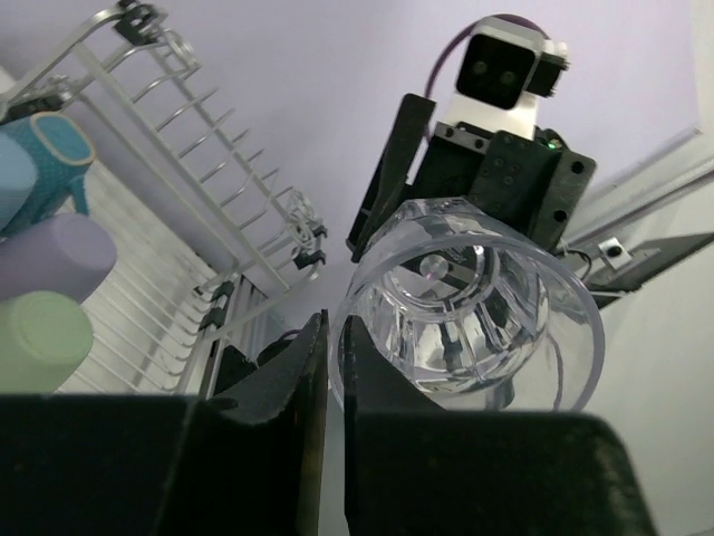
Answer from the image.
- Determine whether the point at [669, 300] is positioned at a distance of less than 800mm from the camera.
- no
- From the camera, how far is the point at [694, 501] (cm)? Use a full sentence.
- The z-distance from the camera to the point at [694, 501] is 174.1cm.
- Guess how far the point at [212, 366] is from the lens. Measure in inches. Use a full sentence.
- The estimated depth of the point at [212, 366] from the camera is 24.7in.
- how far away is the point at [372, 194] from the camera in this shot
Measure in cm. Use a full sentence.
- The point at [372, 194] appears at a camera distance of 27.7cm.
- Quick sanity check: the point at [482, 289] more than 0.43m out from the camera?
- no
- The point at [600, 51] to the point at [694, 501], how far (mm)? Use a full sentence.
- Between the point at [600, 51] and the point at [694, 501], the distance is 1918mm.
